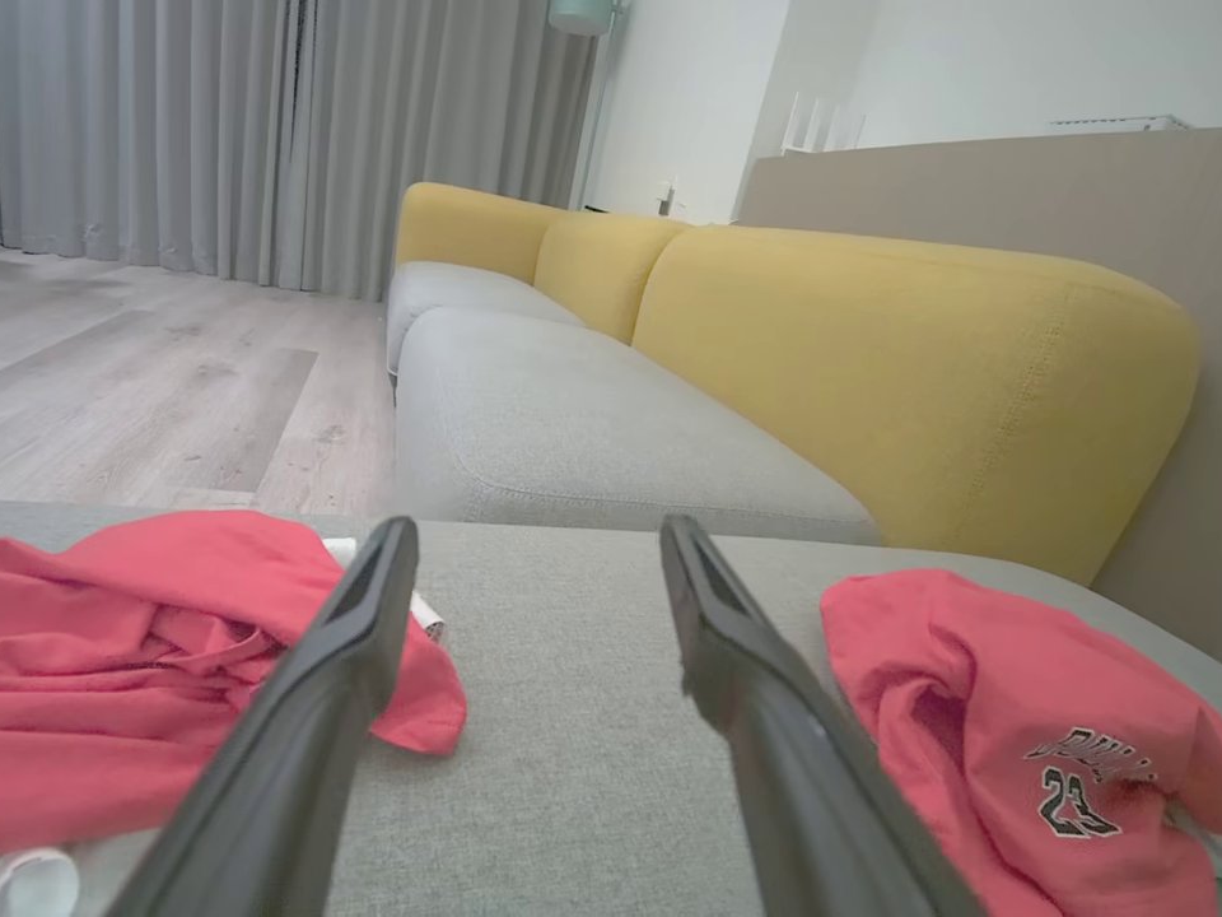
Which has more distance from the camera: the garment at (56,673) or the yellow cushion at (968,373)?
The yellow cushion
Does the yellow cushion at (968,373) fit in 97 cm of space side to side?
Yes
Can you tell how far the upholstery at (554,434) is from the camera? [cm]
73.0 cm
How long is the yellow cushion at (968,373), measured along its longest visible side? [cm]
109.2 cm
